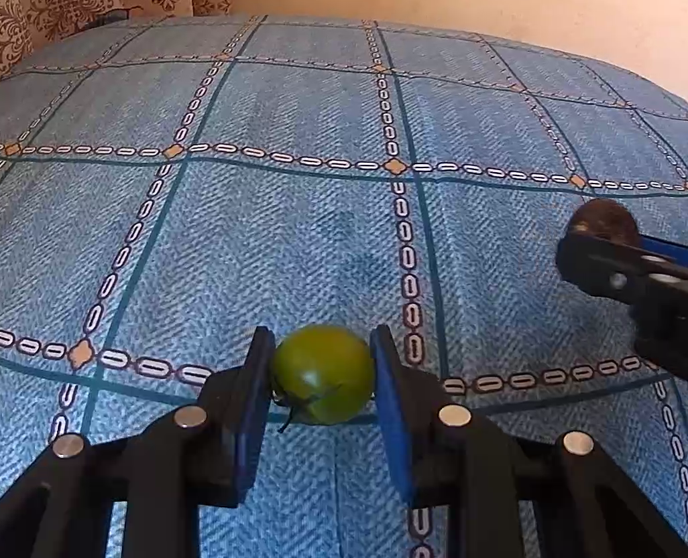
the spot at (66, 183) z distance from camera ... 19.1 cm
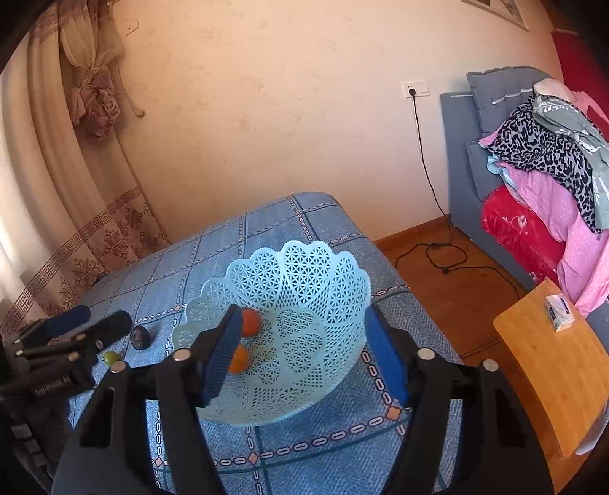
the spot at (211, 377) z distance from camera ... 7.3 cm
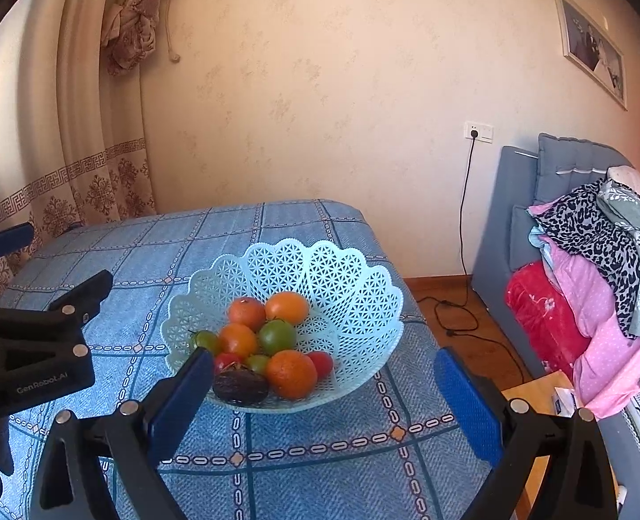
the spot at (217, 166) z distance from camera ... 109.3 cm
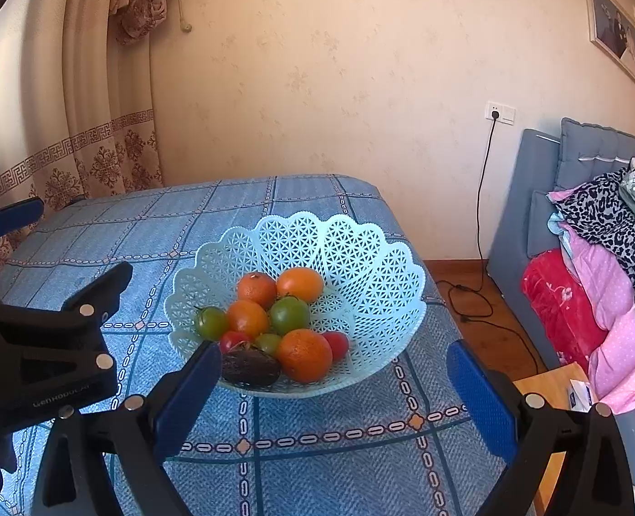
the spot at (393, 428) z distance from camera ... 16.9 cm
